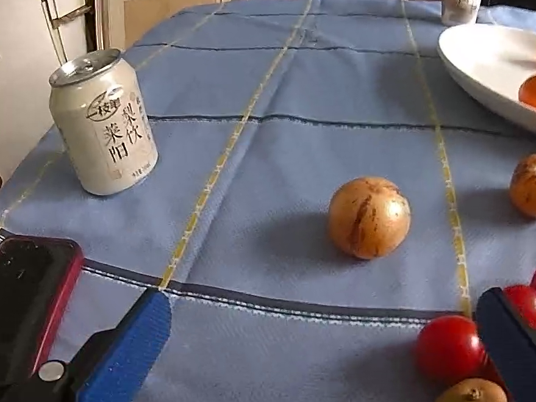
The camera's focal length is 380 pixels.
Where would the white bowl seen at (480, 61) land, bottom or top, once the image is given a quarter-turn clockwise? Bottom
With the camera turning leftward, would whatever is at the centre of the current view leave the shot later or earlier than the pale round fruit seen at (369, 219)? Later
